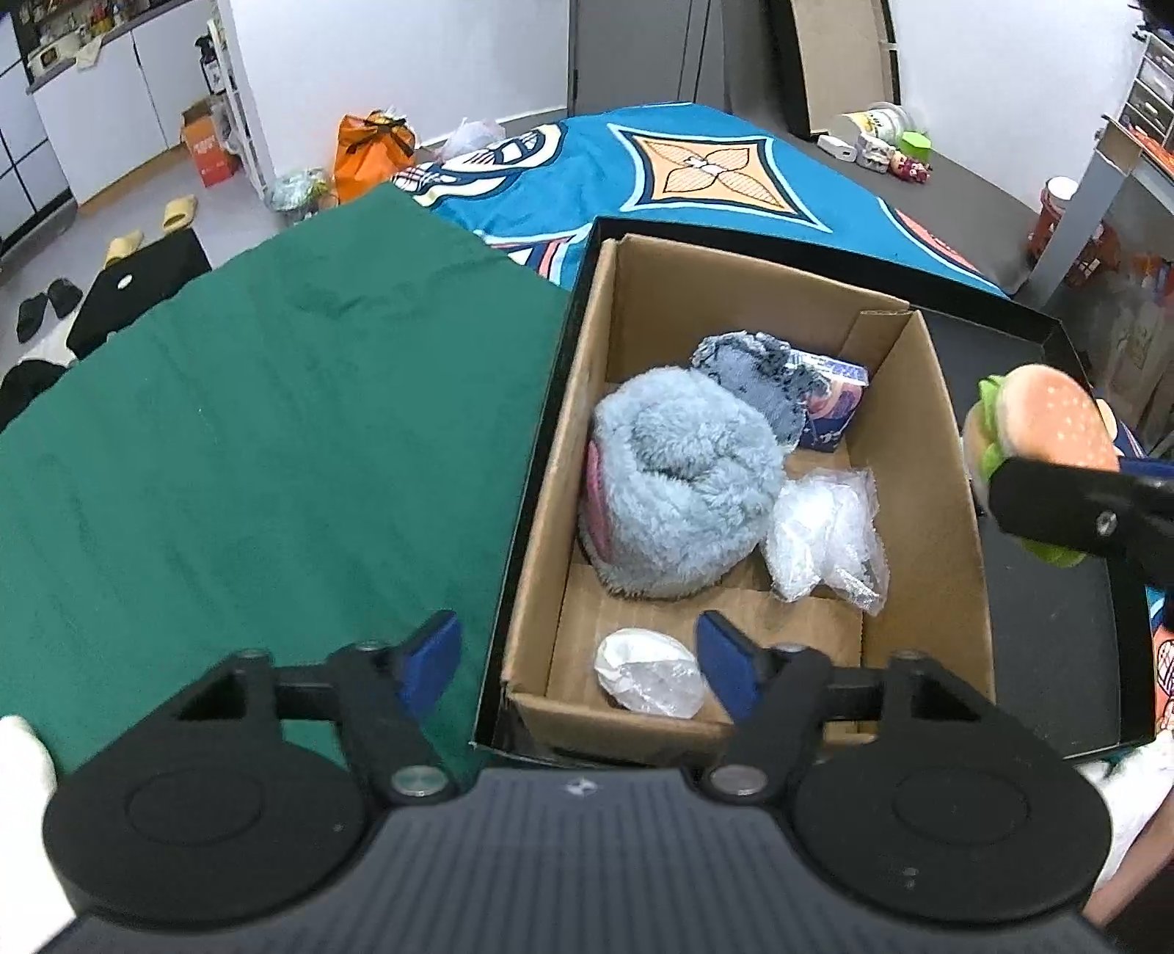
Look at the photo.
### xyz of the fluffy pale blue plush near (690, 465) relative to the camera, in centimetres, axes x right, y down, z forward.
(3.9, -0.9, 19.0)

